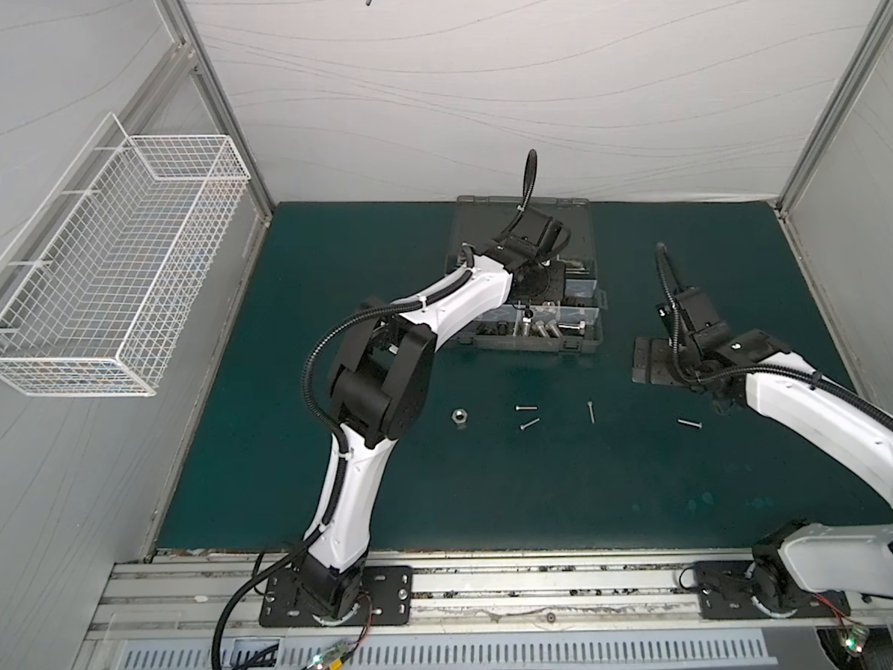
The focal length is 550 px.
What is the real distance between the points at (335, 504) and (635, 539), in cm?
44.8
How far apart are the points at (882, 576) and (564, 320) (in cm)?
59.3
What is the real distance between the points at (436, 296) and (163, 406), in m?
0.594
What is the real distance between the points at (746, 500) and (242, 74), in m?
1.127
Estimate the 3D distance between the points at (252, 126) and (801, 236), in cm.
122.1
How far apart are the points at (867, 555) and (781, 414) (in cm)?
14.4
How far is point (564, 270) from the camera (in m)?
0.895
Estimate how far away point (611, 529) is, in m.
0.808
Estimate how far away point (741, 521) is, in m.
0.823
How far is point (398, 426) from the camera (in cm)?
54.3
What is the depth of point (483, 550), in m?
0.795
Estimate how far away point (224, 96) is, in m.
1.051
